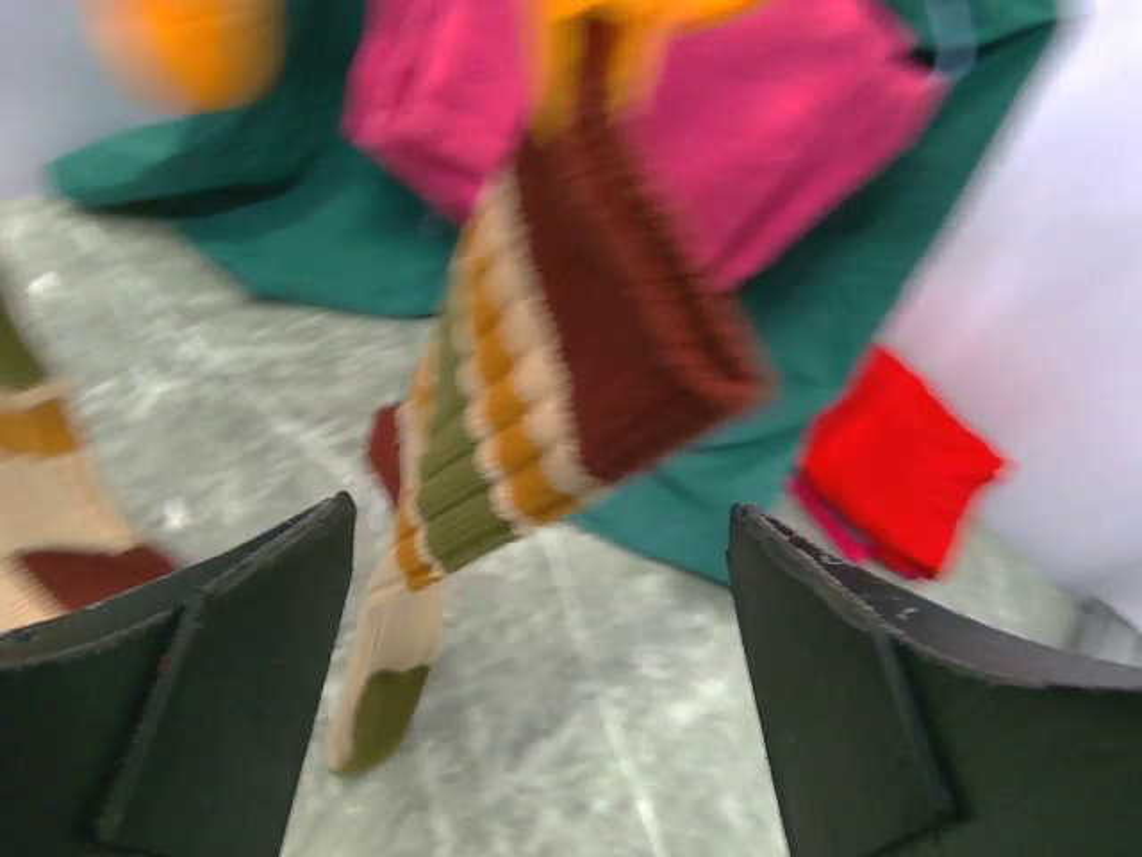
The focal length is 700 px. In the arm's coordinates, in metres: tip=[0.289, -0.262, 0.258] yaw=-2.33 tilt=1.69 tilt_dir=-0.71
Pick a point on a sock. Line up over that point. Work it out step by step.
Sock: at (584, 356)
Going straight down, the gripper lands at: (540, 516)
Error right in the picture ≈ -0.007 m (measured in the arm's xy plane; from this camera angle, the point appears right of the landing spot)
Error up in the picture ≈ 0.002 m
Picture right, in the arm's axes = (cos(yaw), sin(yaw)) = (cos(-2.33), sin(-2.33)) = (-0.688, -0.725)
Picture up, in the arm's axes = (-sin(yaw), cos(yaw)) = (0.725, -0.688)
Move = error right * picture right + error up * picture up = -0.007 * (-0.688, -0.725) + 0.002 * (0.725, -0.688) = (0.006, 0.004) m
Goal = tip + move = (0.289, -0.262) + (0.006, 0.004) = (0.295, -0.258) m
Length of the move = sqrt(0.006^2 + 0.004^2) = 0.007 m
Lined up before moving (within 0.02 m)? 0.007 < 0.02, so yes
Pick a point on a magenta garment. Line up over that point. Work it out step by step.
Magenta garment: at (782, 106)
Going straight down, the gripper lands at: (540, 516)
Error right in the picture ≈ 0.108 m
Error up in the picture ≈ 0.283 m
Picture right, in the arm's axes = (cos(yaw), sin(yaw)) = (cos(-2.33), sin(-2.33)) = (-0.688, -0.725)
Picture up, in the arm's axes = (-sin(yaw), cos(yaw)) = (0.725, -0.688)
Move = error right * picture right + error up * picture up = 0.108 * (-0.688, -0.725) + 0.283 * (0.725, -0.688) = (0.131, -0.273) m
Goal = tip + move = (0.289, -0.262) + (0.131, -0.273) = (0.420, -0.535) m
Length of the move = sqrt(0.131^2 + (-0.273)^2) = 0.303 m
Lined up before moving (within 0.02 m)? 0.303 >= 0.02, so no
